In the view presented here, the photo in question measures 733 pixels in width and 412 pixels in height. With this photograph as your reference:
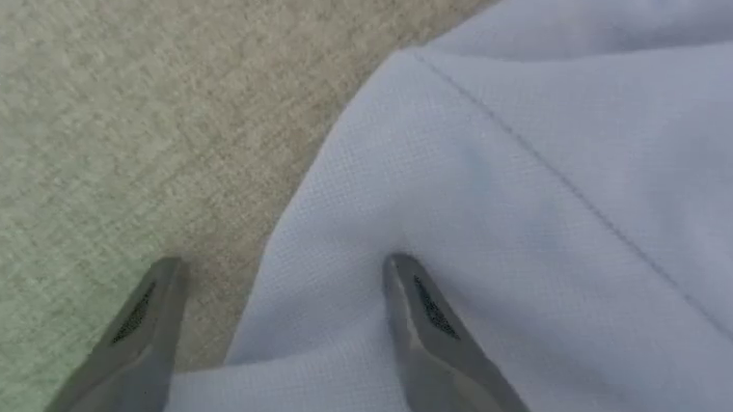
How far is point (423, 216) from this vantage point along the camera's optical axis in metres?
0.107

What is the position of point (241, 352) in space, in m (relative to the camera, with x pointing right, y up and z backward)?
(-0.025, -0.029, -0.100)

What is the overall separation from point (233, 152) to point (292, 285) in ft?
0.097

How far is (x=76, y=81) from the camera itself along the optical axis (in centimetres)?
9.8

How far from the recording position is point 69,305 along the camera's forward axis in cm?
9.7

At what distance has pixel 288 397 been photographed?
0.100 m

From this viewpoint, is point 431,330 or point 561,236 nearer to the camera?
point 431,330

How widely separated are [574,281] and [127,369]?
0.086 metres

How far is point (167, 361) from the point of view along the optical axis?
3.30 inches

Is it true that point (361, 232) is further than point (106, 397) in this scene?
Yes

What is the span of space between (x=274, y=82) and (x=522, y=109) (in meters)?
0.051

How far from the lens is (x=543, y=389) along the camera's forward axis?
4.19 inches

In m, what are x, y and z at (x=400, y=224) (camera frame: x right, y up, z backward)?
(0.007, -0.004, -0.106)

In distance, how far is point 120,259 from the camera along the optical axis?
9.9cm

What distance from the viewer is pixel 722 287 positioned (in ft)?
0.383

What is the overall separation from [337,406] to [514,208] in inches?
2.07

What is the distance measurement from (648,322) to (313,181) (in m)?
0.075

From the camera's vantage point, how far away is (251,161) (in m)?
0.103

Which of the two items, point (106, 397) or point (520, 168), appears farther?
point (520, 168)

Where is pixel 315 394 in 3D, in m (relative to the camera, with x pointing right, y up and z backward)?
(-0.010, -0.037, -0.100)

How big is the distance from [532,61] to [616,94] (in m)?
0.019
